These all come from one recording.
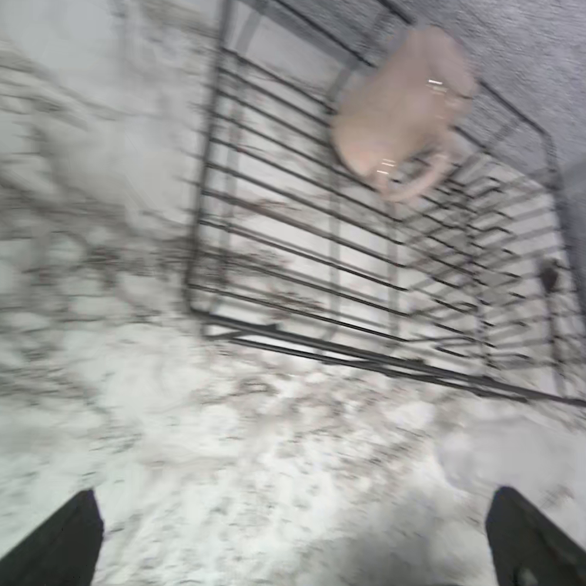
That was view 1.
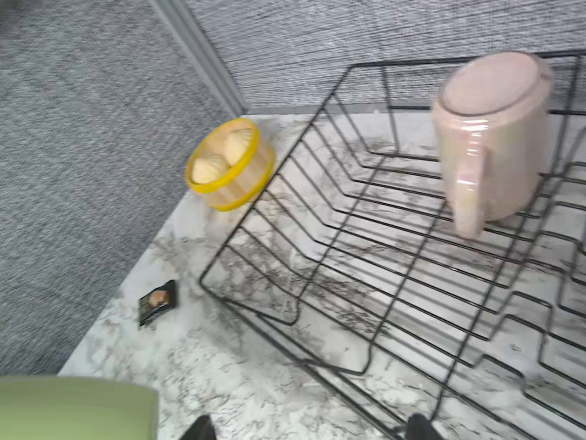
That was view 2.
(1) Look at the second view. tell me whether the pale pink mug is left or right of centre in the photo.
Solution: right
